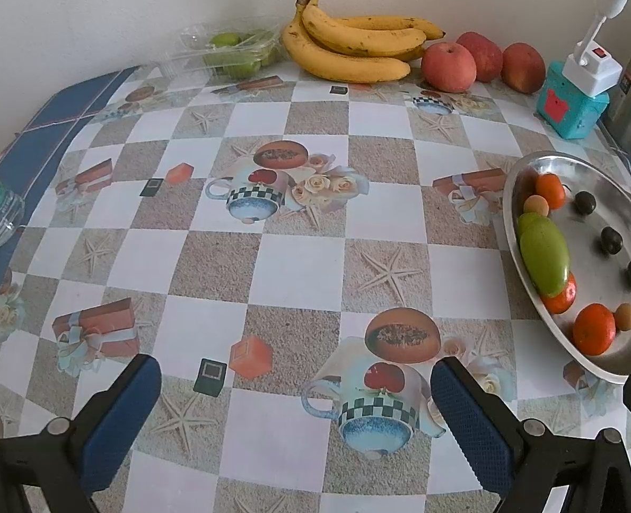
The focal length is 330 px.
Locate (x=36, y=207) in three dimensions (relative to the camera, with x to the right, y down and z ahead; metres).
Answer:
(-0.349, -0.064, 0.296)

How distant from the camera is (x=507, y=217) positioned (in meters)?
0.22

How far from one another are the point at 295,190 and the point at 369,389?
17.4 cm

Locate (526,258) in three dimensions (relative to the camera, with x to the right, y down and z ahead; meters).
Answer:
(0.148, 0.001, 0.194)

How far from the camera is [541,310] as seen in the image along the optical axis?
18.1 cm

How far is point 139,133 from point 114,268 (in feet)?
0.62

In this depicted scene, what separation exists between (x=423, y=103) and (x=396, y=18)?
0.459 ft

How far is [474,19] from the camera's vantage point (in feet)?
1.20

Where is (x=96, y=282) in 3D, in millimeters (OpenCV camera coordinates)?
(-192, 23, 240)

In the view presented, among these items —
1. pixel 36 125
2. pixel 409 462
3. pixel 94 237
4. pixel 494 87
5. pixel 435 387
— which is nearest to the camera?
pixel 435 387

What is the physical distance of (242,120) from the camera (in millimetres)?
334

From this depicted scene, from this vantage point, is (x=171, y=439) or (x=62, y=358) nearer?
(x=171, y=439)

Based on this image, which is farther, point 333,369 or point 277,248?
point 277,248

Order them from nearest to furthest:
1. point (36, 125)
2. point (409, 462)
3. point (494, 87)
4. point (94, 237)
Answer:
point (409, 462), point (94, 237), point (494, 87), point (36, 125)

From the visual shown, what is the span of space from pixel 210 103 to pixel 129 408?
0.37 metres

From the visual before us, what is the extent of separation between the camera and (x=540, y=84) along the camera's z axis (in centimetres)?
34.5

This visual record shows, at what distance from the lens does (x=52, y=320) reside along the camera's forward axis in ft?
0.72

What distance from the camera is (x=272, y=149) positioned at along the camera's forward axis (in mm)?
308

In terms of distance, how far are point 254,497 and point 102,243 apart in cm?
25.3

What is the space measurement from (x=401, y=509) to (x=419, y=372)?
0.09m

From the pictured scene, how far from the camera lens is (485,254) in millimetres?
240

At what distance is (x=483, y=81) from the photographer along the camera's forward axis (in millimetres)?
378

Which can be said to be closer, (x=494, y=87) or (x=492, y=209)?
(x=492, y=209)
